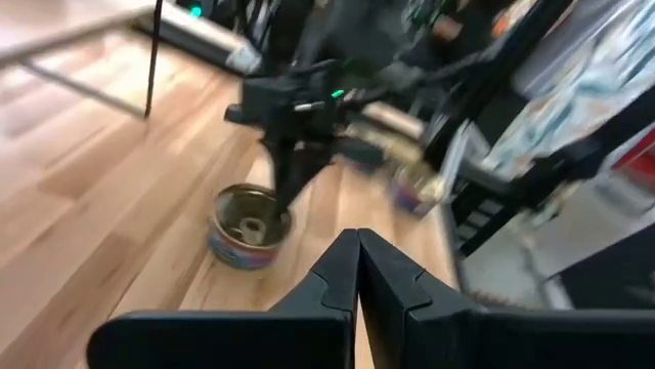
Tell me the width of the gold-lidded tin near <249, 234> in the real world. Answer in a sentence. A gripper closing on the gold-lidded tin near <249, 234> needs an opening of about 7.6 centimeters.
